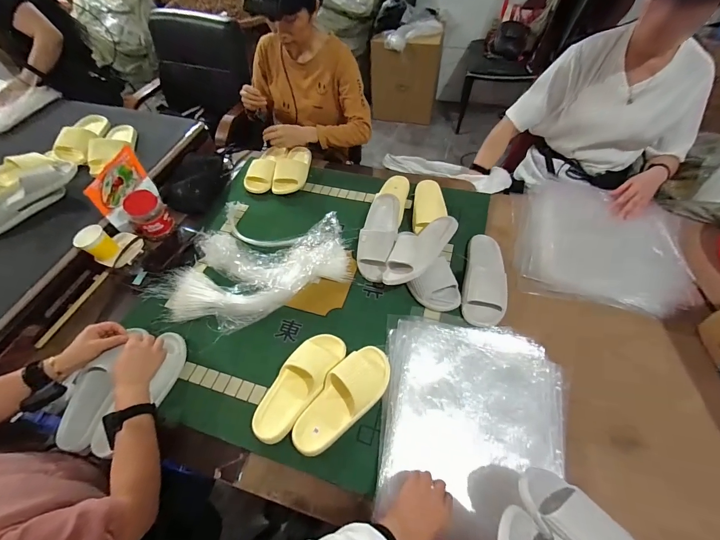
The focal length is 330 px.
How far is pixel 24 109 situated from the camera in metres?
1.18

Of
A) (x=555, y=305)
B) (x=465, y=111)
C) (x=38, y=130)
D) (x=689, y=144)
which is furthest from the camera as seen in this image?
(x=465, y=111)

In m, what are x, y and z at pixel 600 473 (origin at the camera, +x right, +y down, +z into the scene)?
(0.475, 0.403, 0.658)

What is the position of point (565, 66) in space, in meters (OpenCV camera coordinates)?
(0.586, -0.580, 0.948)

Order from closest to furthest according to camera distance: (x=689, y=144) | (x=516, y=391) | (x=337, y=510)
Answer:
(x=337, y=510) < (x=516, y=391) < (x=689, y=144)

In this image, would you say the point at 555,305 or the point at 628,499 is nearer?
the point at 628,499

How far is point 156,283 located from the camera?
2.927ft

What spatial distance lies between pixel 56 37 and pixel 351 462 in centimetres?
185.2

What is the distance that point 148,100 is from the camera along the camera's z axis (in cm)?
152.2

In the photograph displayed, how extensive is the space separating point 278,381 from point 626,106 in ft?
3.85

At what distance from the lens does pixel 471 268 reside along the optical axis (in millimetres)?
802

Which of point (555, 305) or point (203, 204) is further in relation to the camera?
point (203, 204)

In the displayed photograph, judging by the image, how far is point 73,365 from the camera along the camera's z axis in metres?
0.70

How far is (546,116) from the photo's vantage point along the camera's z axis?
104.2cm

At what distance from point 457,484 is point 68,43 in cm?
203.2

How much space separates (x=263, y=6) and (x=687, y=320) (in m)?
1.24

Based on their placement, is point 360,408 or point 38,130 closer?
point 360,408

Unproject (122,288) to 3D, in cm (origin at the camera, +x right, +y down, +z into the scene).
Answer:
(-63.7, 4.9, 89.2)

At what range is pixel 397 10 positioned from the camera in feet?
6.30

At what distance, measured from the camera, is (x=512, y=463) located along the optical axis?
60.2cm

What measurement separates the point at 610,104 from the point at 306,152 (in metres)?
0.92

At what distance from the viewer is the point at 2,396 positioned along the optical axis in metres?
0.63

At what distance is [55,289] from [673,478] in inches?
54.02
